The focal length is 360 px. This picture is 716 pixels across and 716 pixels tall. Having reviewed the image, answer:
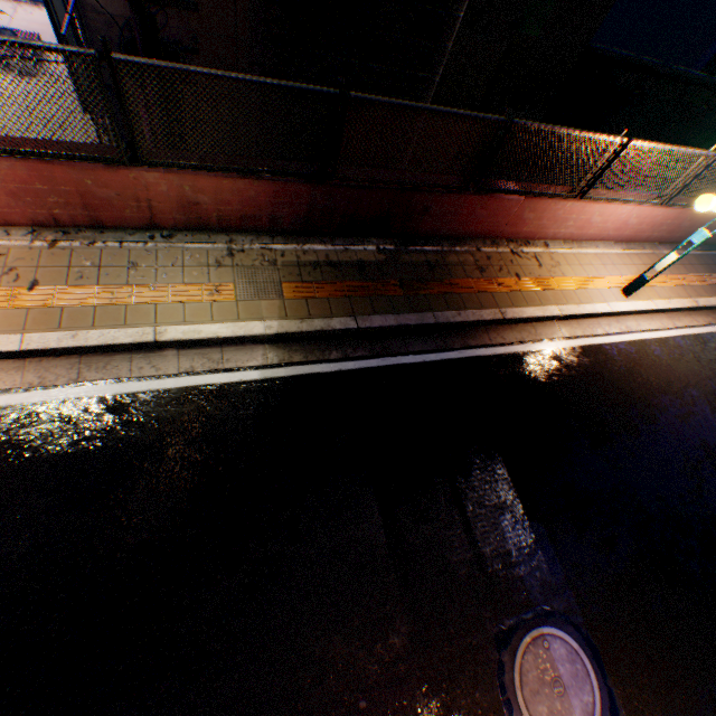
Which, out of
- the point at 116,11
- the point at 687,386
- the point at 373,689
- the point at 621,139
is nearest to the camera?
the point at 373,689

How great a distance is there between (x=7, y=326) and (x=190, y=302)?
6.56 ft

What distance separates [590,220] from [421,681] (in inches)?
341

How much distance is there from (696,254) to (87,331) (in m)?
13.5

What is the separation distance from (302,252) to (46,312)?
353 cm

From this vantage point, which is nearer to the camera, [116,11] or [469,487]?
[469,487]

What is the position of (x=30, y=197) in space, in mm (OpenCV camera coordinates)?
(-4185, -2053, 4578)

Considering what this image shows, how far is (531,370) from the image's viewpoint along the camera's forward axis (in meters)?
6.21

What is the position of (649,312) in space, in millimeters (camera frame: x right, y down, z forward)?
(6382, -992, 7840)

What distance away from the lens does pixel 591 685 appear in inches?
158

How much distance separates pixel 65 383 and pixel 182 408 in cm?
136

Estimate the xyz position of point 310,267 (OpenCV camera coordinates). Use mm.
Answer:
(-779, -1475, 5863)

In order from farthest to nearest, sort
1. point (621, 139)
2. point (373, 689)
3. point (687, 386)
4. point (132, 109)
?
point (687, 386), point (621, 139), point (132, 109), point (373, 689)

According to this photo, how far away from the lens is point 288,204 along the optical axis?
219 inches

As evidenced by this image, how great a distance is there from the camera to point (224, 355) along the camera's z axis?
4.93m

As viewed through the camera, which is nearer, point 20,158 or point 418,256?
point 20,158

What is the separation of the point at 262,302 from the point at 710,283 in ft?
35.5

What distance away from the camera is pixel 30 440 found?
3885 millimetres

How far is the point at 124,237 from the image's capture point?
17.2 ft

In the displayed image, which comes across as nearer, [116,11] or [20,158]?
[20,158]

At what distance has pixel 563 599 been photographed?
4418 millimetres

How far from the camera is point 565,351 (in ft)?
21.9

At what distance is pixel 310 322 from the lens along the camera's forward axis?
5312 millimetres
